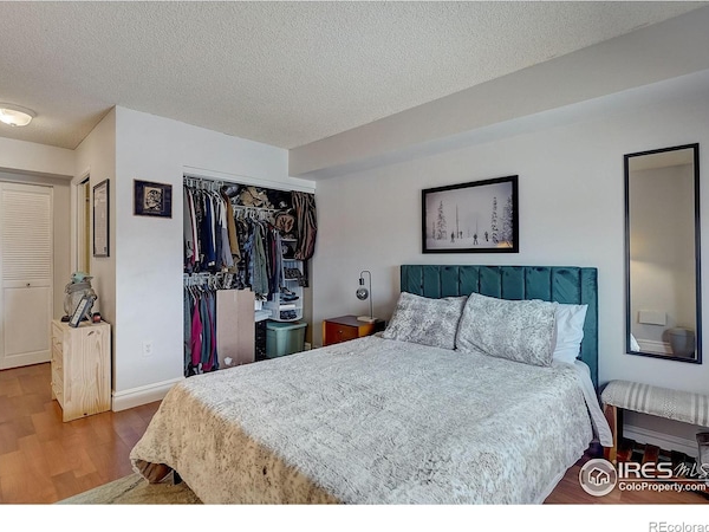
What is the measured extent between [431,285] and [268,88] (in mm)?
2045

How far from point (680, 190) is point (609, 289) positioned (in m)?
0.69

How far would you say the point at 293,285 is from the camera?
4.63m

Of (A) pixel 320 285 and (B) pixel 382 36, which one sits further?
(A) pixel 320 285

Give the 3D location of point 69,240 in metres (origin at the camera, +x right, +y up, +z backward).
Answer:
(-3.39, 0.30, -4.30)

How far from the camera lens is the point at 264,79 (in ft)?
8.27

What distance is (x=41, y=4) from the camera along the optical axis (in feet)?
5.68

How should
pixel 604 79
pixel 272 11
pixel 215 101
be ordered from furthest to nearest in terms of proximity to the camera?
pixel 215 101 → pixel 604 79 → pixel 272 11

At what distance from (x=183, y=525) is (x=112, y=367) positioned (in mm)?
2412

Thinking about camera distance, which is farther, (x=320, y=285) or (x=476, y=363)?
(x=320, y=285)

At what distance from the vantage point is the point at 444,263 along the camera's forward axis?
3304mm

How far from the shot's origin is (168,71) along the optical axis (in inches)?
93.5

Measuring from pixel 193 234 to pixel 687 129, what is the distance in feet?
12.1

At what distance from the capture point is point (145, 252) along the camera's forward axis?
3055 mm

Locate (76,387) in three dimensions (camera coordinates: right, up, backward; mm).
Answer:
(-2094, -911, -2731)

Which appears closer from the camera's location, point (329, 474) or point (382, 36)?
point (329, 474)

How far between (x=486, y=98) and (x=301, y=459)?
8.35ft

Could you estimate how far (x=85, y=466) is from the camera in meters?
2.10

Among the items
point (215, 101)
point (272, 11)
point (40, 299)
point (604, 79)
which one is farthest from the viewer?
point (40, 299)

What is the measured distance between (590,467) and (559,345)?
692 mm

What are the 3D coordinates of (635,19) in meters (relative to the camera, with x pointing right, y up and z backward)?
(1.44, 1.26, -1.93)

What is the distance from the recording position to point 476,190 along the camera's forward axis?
3.08 metres

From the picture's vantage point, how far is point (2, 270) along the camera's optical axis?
12.7 ft
